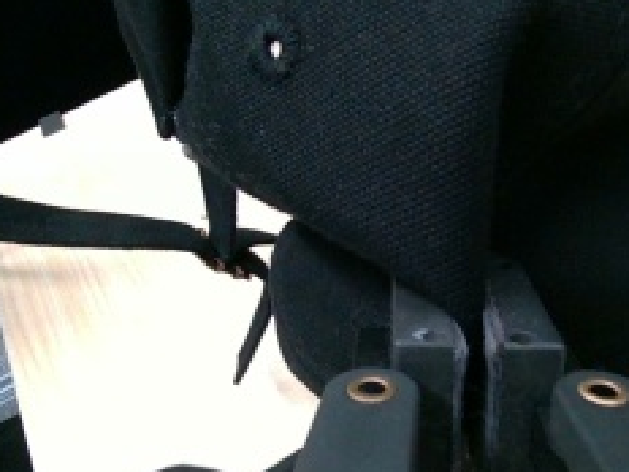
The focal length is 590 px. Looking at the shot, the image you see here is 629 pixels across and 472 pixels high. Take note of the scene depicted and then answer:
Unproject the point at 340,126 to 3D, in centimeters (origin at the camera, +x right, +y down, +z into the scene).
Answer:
(0.4, -1.5, 8.2)

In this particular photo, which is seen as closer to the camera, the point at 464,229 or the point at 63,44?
the point at 464,229

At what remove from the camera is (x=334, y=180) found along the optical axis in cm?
8.5

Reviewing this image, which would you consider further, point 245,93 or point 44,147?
point 44,147

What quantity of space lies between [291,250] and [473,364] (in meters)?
0.051

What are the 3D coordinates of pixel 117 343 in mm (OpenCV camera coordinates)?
(-108, 60, 344)

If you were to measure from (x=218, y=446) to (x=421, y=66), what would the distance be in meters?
0.233

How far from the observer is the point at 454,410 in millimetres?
76

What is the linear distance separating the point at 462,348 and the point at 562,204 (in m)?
0.040

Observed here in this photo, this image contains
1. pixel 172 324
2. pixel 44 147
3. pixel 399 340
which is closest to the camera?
pixel 399 340

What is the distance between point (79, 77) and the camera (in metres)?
1.251

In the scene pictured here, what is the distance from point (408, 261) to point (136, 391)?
26.0 centimetres

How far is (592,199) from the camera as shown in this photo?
97 millimetres

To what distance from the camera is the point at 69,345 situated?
1.164 ft

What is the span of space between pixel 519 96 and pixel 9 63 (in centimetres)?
128.0

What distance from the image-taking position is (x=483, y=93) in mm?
73

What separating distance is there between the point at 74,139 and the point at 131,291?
263 millimetres

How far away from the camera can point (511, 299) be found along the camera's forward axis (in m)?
0.084

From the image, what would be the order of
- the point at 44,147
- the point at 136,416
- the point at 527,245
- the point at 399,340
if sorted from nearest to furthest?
the point at 399,340
the point at 527,245
the point at 136,416
the point at 44,147

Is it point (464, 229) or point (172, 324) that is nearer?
point (464, 229)

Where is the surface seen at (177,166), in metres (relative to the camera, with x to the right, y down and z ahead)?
(-0.105, -0.054, 0.482)

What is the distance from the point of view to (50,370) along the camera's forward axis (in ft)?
1.127

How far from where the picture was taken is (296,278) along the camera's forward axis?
12.6 centimetres
